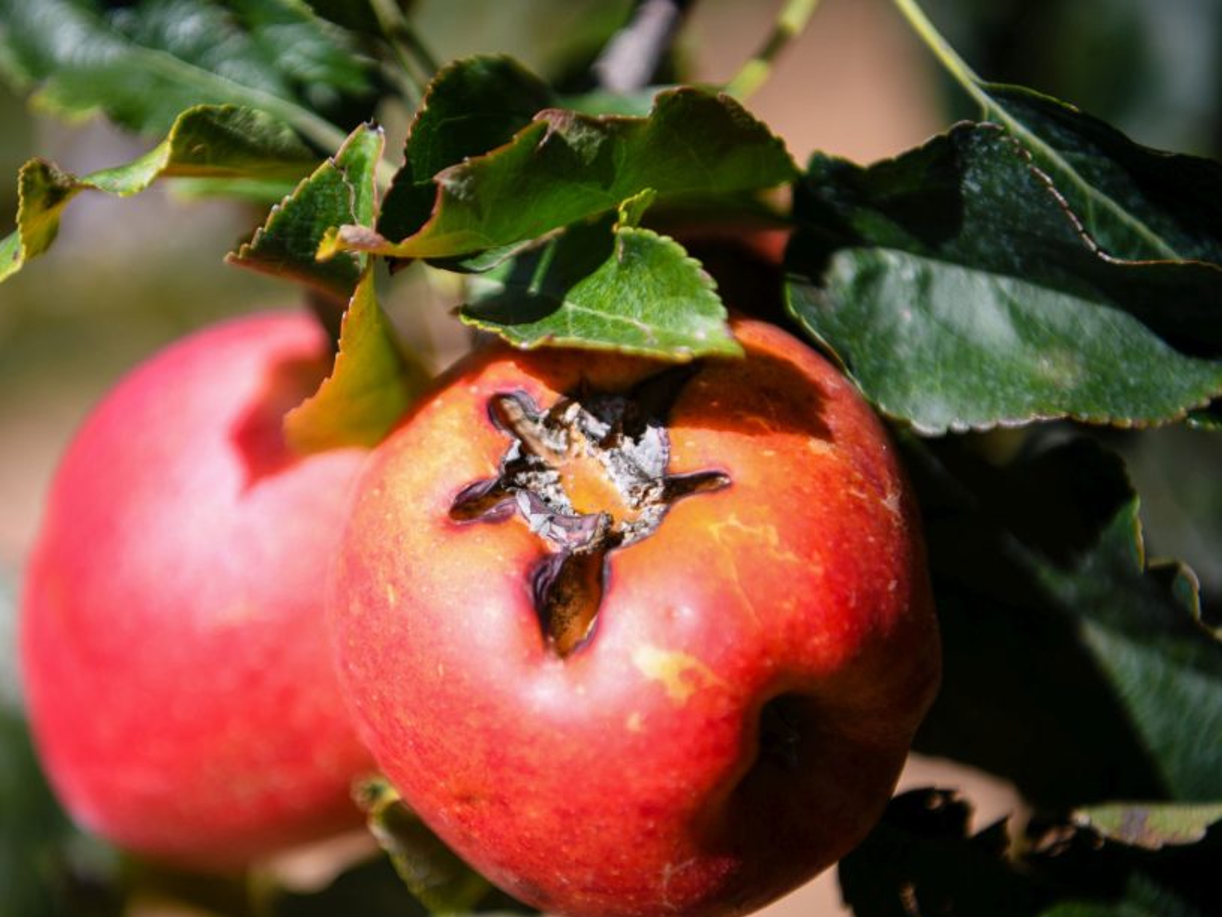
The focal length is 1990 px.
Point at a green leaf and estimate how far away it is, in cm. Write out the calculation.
Pixel: (590, 174)
Opposite edges: (339, 238), (768, 131)
Span in pixels = sqrt((768 - 339)**2 + (238 - 131)**2) = 442 px
True span ~ 5.4 cm
Depth = focal length * true span / span in pixels = 1990 * 5.4 / 442 = 24.3 cm
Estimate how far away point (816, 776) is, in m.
0.235
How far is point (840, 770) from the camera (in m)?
0.236
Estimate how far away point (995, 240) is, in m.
0.263
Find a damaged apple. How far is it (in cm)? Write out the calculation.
Pixel: (638, 625)
Opposite edges: (352, 519), (914, 725)
Span in pixels = sqrt((914 - 352)**2 + (725 - 519)**2) = 599 px
True span ~ 6.9 cm
Depth = focal length * true span / span in pixels = 1990 * 6.9 / 599 = 22.9 cm
